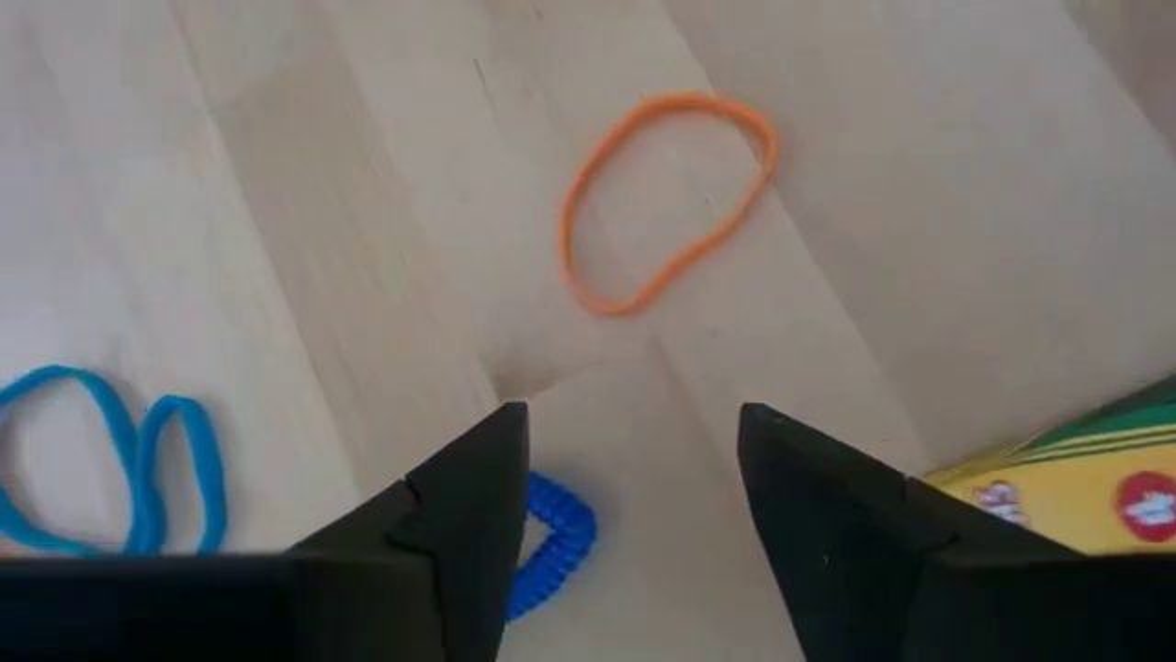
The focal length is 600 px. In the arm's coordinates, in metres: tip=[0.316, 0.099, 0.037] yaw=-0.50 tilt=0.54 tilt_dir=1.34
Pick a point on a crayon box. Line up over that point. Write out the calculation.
Crayon box: at (1083, 488)
Where the gripper would land: (656, 428)
Gap right in the image: about 0.095 m
Gap up in the image: about -0.013 m
Image right, in the arm's axes = (cos(yaw), sin(yaw)) = (cos(-0.50), sin(-0.50)) = (0.878, -0.479)
Image up, in the arm's axes = (-sin(yaw), cos(yaw)) = (0.479, 0.878)
Move = gap right * image right + gap up * image up = 0.095 * (0.878, -0.479) + (-0.013) * (0.479, 0.878) = (0.077, -0.057) m
New position = tip + move = (0.316, 0.099) + (0.077, -0.057) = (0.393, 0.042) m
Distance to move = sqrt(0.077^2 + (-0.057)^2) = 0.096 m
Lined up to begin with (within 0.02 m)? 0.096 >= 0.02, so no
